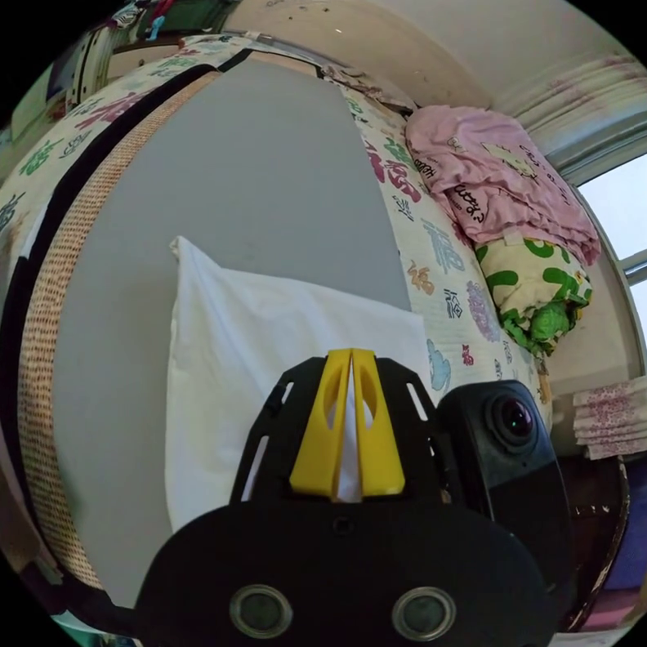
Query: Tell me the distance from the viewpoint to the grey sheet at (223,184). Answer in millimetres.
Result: 364 mm
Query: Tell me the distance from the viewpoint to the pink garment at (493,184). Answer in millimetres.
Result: 710 mm
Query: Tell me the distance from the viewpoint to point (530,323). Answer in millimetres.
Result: 825 mm
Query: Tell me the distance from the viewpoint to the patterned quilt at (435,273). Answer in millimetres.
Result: 599 mm
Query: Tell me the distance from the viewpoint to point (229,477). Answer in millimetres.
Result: 202 mm
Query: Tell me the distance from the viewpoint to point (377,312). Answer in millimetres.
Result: 387 mm
